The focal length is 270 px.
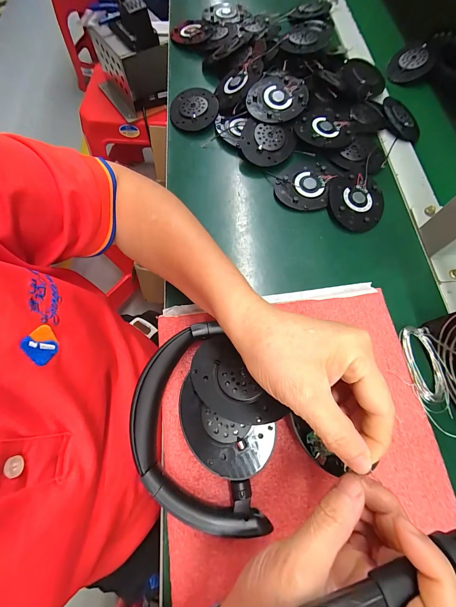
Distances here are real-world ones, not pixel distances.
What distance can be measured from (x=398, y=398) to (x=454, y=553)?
4.99 inches

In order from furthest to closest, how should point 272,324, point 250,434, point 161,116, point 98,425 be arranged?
1. point 161,116
2. point 98,425
3. point 250,434
4. point 272,324

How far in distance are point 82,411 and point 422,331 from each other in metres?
0.322

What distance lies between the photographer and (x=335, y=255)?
30.5 centimetres

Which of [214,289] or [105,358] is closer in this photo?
[214,289]

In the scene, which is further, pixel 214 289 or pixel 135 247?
pixel 135 247

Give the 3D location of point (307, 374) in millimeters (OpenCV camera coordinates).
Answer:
(45, 39, 157)

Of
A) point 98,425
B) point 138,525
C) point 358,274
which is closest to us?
point 98,425

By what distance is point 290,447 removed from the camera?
241 millimetres

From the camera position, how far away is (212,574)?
21.6 cm

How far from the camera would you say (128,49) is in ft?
1.931

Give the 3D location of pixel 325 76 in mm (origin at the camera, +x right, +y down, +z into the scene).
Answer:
(138, -326, 361)

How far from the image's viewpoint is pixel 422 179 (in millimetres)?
342

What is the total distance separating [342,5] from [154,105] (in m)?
0.491

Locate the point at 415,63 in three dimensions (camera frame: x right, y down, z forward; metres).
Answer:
(0.301, -0.389, 0.404)

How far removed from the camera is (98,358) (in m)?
0.250

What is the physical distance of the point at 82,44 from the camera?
1205 millimetres

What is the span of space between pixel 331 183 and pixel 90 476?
38.7 cm

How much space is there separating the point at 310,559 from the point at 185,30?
646mm

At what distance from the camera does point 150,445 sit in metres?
0.222

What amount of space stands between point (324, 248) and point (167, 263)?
0.181 metres

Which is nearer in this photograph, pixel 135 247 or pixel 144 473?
pixel 144 473

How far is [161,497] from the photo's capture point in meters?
0.208
